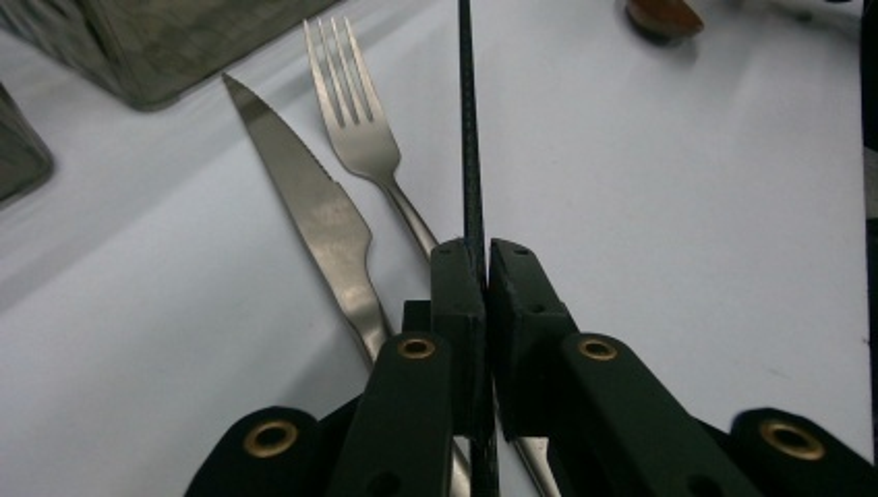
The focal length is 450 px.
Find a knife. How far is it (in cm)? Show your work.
Position in the image: (328, 220)
Edges: (294, 221), (344, 194)
Apparent size = sqrt((344 - 294)^2 + (221 - 194)^2) = 57 px
Physical size ≈ 1.9 cm
Distance = focal length * physical size / apparent size = 450 * 1.9 / 57 = 15.0 cm
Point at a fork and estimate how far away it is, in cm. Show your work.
Position in the image: (361, 135)
Edges: (336, 151), (390, 130)
Apparent size = sqrt((390 - 336)^2 + (151 - 130)^2) = 58 px
Physical size ≈ 2.3 cm
Distance = focal length * physical size / apparent size = 450 * 2.3 / 58 = 17.8 cm
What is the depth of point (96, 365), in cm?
11.7
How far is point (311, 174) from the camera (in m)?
0.159
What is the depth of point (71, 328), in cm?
12.1
